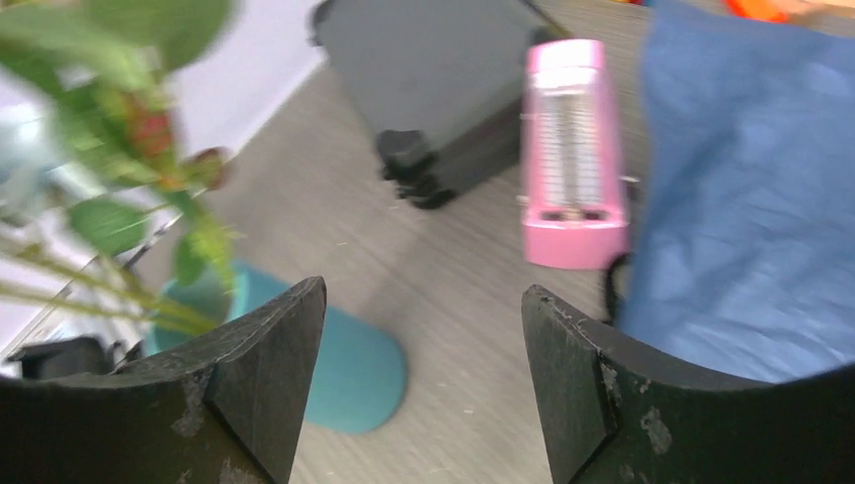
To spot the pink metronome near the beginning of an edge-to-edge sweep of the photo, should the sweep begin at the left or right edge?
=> Right
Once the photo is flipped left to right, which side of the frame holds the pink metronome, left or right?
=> Left
